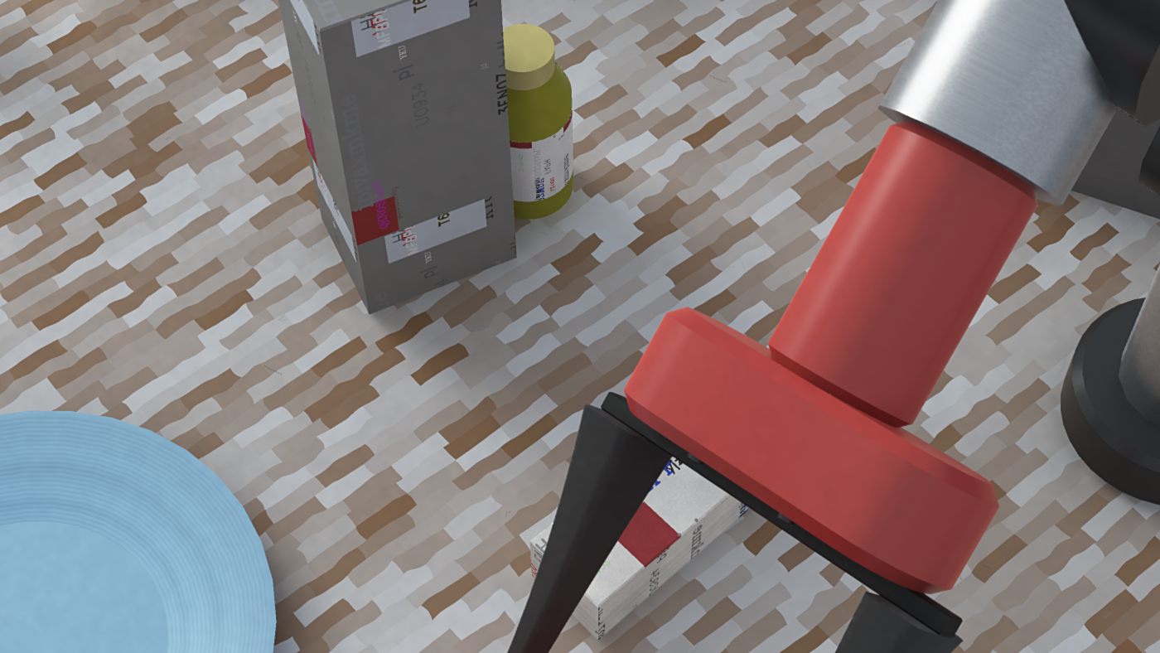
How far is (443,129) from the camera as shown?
0.87 m

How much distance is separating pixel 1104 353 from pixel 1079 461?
52 millimetres

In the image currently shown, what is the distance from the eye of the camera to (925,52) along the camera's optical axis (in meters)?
0.53

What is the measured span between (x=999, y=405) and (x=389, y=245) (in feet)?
0.98

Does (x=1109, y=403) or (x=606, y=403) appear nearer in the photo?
(x=606, y=403)

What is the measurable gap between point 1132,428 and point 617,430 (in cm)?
39.4

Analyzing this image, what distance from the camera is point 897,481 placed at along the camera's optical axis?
50.1 centimetres

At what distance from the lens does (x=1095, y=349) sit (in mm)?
902

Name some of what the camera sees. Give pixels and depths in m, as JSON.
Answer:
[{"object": "bottle", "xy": [538, 123], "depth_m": 0.928}]

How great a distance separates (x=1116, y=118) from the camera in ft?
3.09

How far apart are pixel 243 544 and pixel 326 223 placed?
185 millimetres

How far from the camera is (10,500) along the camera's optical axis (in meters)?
0.89

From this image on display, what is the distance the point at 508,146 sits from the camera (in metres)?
0.90

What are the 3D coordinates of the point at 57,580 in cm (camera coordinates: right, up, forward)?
(-23.4, -11.4, 87.5)

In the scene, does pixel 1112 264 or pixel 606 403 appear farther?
pixel 1112 264

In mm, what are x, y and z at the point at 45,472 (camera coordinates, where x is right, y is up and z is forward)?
(-245, -67, 897)

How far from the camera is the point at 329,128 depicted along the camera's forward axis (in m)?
0.86
